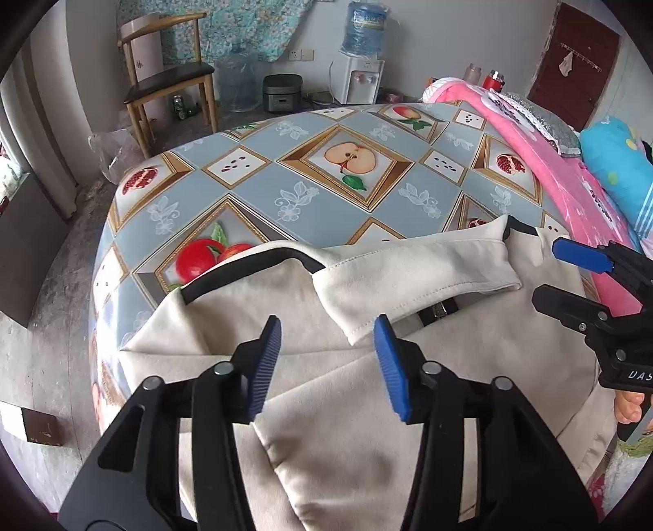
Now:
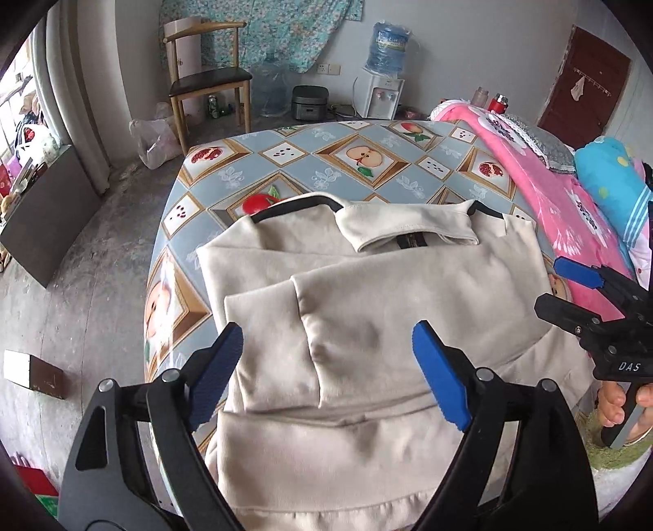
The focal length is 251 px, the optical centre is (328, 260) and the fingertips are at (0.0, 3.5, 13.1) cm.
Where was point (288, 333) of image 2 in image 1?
[259, 490]
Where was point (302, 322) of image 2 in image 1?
[277, 477]
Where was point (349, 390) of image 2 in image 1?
out of view
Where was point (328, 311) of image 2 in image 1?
[315, 449]
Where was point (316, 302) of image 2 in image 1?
[295, 440]
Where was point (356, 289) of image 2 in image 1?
[356, 409]
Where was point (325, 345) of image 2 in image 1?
[315, 502]
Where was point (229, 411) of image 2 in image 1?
out of view
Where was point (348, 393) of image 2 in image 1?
out of view
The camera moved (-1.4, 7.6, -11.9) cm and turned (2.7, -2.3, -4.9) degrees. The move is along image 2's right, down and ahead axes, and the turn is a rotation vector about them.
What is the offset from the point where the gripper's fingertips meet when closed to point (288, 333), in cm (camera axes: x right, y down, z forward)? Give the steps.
Match in image 1: (259, 490)
Lens distortion: too large to triangulate
Depth by eye ≈ 21.2 cm
Right of the camera ≈ -3.5 cm
Down from the camera ≈ 6.3 cm
Offset = (right, down, depth) - fingertips = (-3.5, 6.3, 21.2) - (0.0, 3.5, 13.1) = (-3.5, 2.8, 8.1) cm
If I closed now, would that point be between the fingertips? no
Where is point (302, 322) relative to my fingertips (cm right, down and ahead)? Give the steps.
Match in image 1: (277, 477)
Lens distortion: too large to triangulate
Depth by eye ≈ 22.0 cm
Right of the camera ≈ -2.3 cm
Down from the camera ≈ 5.6 cm
Offset = (right, down, depth) - fingertips = (-2.3, 5.6, 22.0) - (0.0, 3.5, 13.1) = (-2.3, 2.1, 8.9) cm
If I closed now, would that point be between the fingertips? no
